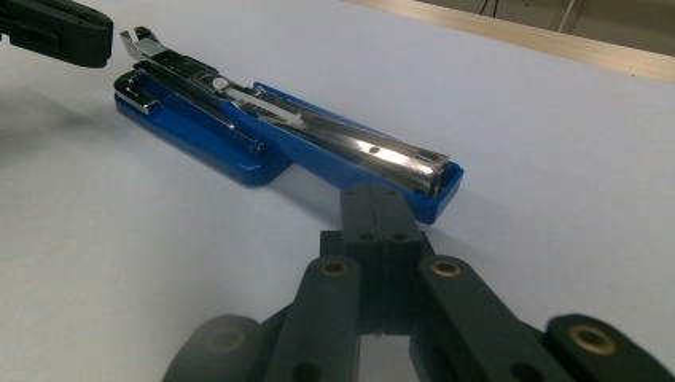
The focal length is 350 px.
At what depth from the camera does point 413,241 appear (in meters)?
0.07

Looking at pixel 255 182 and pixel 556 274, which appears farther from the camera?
pixel 255 182

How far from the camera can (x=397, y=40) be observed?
0.28 meters

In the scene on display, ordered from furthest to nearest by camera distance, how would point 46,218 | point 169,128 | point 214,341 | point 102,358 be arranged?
point 169,128, point 46,218, point 102,358, point 214,341

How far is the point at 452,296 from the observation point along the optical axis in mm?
59

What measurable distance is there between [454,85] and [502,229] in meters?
0.12

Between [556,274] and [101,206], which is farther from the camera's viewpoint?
[101,206]

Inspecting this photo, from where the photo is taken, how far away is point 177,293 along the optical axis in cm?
13.2

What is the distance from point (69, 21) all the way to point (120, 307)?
141 mm

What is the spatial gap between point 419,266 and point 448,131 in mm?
144

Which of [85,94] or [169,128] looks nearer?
[169,128]

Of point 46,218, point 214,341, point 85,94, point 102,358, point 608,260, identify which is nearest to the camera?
point 214,341

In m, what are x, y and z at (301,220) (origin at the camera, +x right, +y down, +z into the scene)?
(-0.015, 0.013, 0.155)

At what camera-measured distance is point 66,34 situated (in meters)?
0.17

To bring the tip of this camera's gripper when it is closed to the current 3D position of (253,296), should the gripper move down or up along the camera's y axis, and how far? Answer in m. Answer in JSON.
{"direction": "down", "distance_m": 0.032}

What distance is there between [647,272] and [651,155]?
0.263 feet

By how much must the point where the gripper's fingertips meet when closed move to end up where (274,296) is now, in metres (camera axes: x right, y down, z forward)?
(-0.032, 0.032, 0.018)

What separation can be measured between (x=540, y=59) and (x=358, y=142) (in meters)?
0.20

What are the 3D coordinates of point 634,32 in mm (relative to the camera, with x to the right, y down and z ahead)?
(916, -489, 1055)

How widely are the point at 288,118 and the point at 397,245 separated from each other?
0.10 metres

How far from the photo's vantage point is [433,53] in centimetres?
26.0

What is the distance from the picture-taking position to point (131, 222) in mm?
156

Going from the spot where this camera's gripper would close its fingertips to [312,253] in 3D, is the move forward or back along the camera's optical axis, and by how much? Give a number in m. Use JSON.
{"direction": "forward", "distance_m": 0.030}

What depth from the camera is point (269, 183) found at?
17.1cm

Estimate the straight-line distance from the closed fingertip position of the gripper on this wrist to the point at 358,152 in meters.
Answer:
0.03

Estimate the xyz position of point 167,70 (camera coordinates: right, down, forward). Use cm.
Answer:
(-9.3, -6.7, 19.1)

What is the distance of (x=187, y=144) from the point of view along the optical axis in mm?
183
